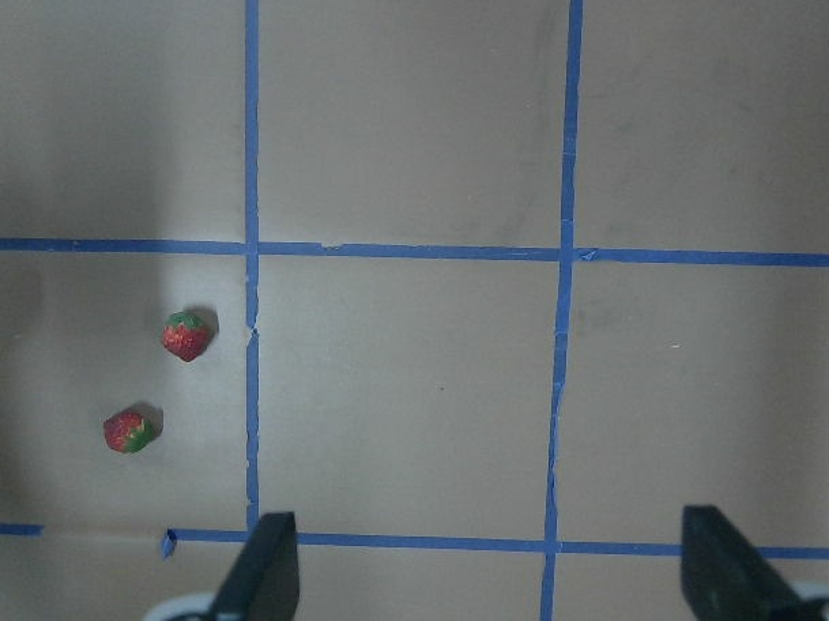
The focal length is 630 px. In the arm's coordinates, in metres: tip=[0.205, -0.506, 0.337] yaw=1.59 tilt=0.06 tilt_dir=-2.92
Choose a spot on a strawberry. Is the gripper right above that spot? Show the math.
Strawberry: pixel (185, 338)
Where the gripper would land: (463, 349)
Error right in the picture ≈ -0.206 m
Error up in the picture ≈ 0.016 m
Picture right, in the arm's axes = (cos(yaw), sin(yaw)) = (cos(1.59), sin(1.59)) = (-0.019, 1.000)
Picture up, in the arm's axes = (-sin(yaw), cos(yaw)) = (-1.000, -0.019)
Move = error right × picture right + error up × picture up = -0.206 × (-0.019, 1.000) + 0.016 × (-1.000, -0.019) = (-0.012, -0.206) m
Goal = tip + move = (0.205, -0.506) + (-0.012, -0.206) = (0.193, -0.712) m
Length of the move = √((-0.012)² + (-0.206)²) = 0.206 m
Lined up (within 0.02 m)? 0.206 ≥ 0.02, so no
